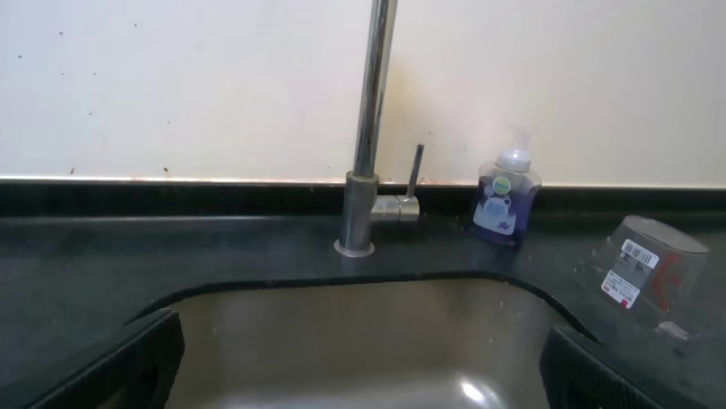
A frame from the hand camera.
<question>Does the soap bottle have to move left or right to be centred horizontally in the picture?</question>
<answer>Left.</answer>
<question>Horizontally in the photo, is the path from the faucet to the soap bottle to the right or to the left?</question>
<answer>Right.</answer>
<question>Does the soap bottle have a width above 58 mm?</question>
<answer>Yep.</answer>
